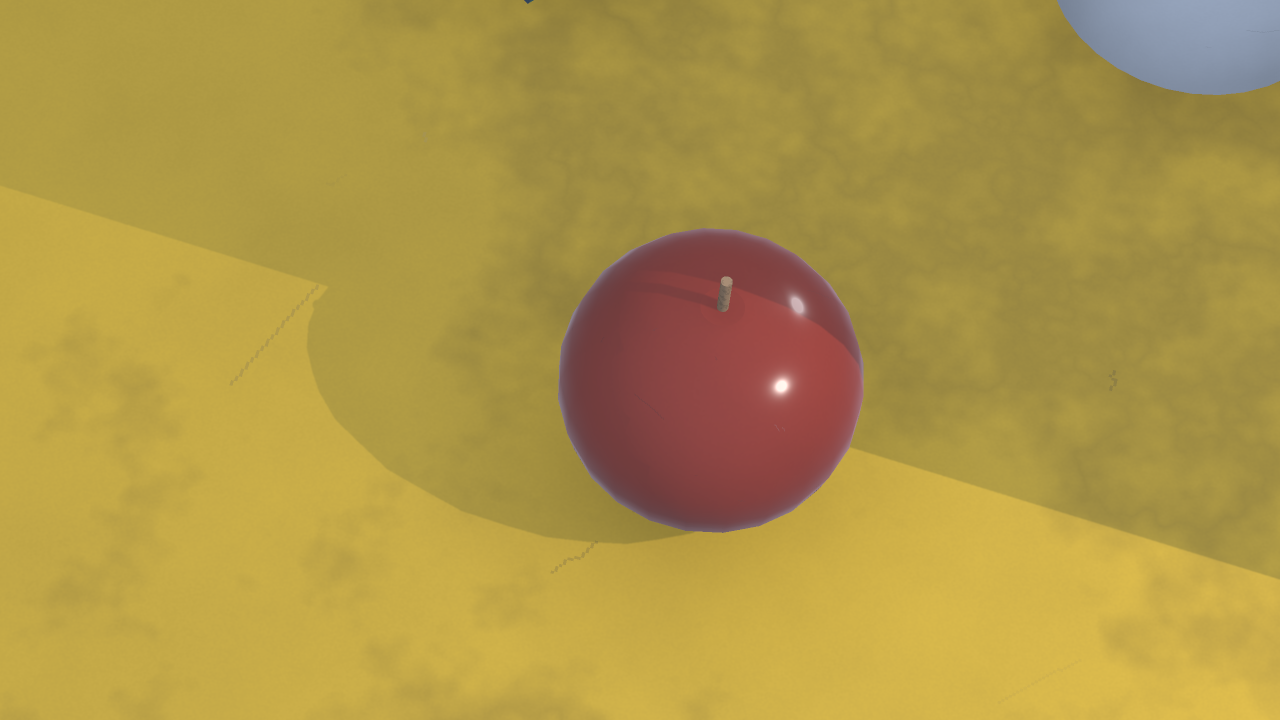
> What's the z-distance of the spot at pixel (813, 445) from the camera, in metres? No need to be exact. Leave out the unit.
0.95
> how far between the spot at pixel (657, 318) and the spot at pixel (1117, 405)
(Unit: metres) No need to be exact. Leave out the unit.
0.12
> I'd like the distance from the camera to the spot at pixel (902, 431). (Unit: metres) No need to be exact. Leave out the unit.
1.00
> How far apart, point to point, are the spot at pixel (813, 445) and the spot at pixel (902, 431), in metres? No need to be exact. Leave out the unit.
0.06
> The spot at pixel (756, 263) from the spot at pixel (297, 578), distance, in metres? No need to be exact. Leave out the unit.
0.12
